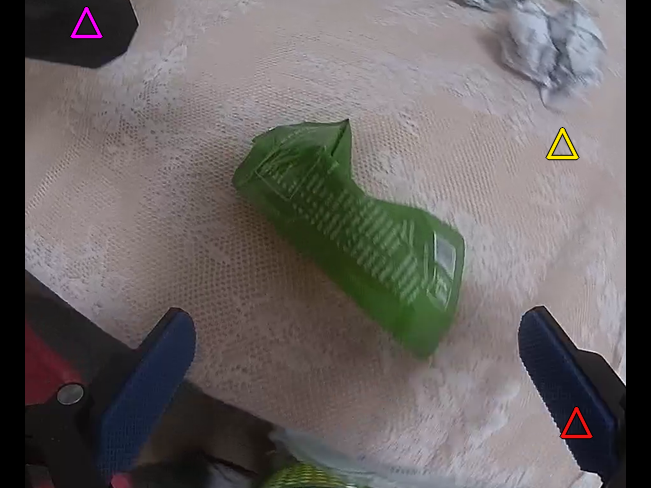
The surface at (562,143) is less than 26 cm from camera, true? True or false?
True.
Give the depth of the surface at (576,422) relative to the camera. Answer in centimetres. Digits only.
7.1
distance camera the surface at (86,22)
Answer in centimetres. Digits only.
6.0
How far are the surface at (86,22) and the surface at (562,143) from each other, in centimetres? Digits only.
23.2
